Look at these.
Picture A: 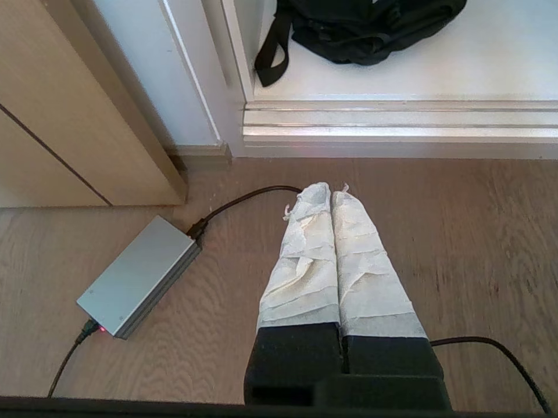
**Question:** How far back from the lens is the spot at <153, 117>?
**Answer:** around 28.4 in

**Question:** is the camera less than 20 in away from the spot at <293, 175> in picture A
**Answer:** no

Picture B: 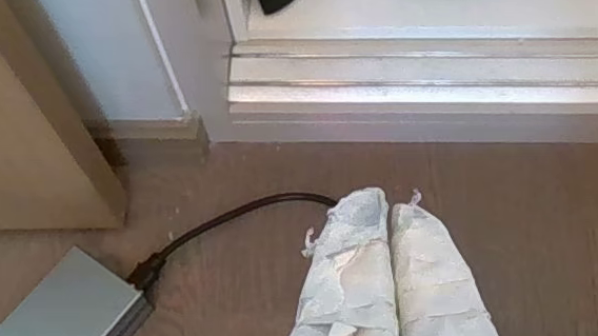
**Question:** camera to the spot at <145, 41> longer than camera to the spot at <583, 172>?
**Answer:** no

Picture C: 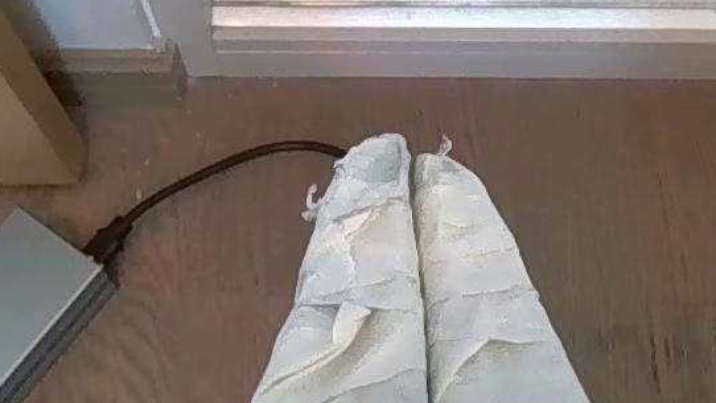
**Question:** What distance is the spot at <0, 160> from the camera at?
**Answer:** around 29.0 in

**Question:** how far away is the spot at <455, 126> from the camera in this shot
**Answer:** around 32.8 in

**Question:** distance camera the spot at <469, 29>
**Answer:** around 31.5 in

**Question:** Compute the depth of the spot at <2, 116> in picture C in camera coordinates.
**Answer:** around 26.3 in

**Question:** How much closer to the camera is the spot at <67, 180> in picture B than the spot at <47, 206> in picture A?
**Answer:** 6.1 in

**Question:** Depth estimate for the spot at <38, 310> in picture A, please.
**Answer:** around 29.8 in

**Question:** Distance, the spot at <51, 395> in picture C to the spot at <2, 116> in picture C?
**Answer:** around 9.5 in

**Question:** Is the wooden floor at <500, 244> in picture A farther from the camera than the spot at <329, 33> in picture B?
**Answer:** no

